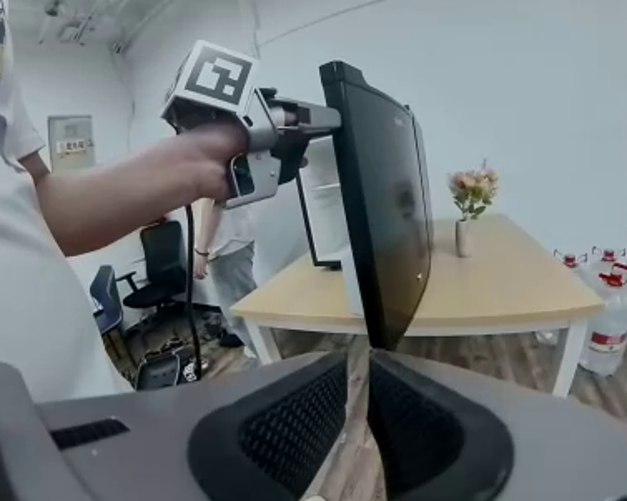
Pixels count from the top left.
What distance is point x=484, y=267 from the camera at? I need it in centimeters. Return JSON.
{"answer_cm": 64.1}
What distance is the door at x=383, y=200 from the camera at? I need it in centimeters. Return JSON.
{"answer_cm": 38.7}
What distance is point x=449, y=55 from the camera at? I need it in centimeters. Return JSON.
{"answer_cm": 101.3}
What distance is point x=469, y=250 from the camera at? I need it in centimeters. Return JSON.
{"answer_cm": 73.9}
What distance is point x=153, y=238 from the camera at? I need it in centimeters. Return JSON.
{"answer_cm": 236.7}
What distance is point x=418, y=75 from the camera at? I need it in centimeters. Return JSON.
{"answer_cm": 112.7}
